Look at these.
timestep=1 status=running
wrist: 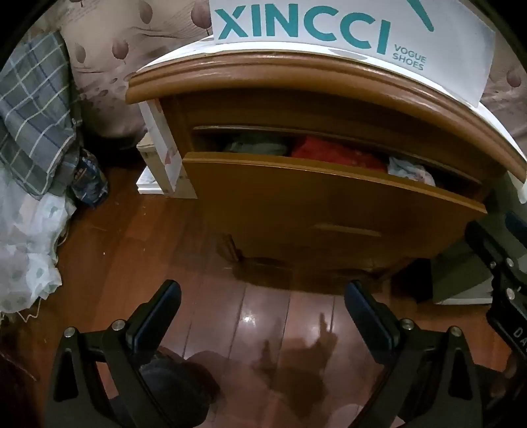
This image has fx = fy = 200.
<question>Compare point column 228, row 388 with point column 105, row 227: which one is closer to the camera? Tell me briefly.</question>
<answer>Closer: point column 228, row 388</answer>
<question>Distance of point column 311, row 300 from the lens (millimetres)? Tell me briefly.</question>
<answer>480 millimetres or so.</answer>
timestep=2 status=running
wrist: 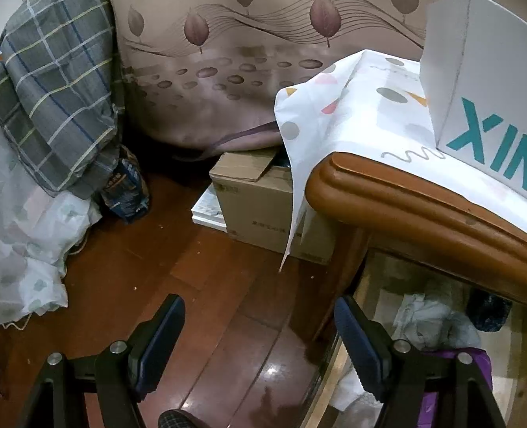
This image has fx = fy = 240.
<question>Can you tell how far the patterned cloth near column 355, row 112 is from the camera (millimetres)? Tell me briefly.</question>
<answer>160 millimetres.</answer>
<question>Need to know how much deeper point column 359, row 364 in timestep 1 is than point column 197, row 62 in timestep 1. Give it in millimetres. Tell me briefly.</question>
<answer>About 269 millimetres.</answer>
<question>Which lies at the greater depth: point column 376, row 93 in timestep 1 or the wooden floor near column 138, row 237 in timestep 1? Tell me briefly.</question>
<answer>The wooden floor near column 138, row 237 in timestep 1 is more distant.</answer>
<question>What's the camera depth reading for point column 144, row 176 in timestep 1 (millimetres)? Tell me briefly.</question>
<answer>Estimated at 676 millimetres.</answer>
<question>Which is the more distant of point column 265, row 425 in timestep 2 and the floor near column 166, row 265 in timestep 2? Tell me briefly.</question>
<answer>The floor near column 166, row 265 in timestep 2 is farther.</answer>
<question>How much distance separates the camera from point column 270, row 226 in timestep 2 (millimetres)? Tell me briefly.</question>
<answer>The camera is 581 millimetres from point column 270, row 226 in timestep 2.</answer>
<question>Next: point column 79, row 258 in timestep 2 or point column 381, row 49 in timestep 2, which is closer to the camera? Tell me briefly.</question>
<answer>The nearer one is point column 381, row 49 in timestep 2.</answer>
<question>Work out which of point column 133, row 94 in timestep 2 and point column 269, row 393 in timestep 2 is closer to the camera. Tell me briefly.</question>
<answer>The closer one is point column 269, row 393 in timestep 2.</answer>
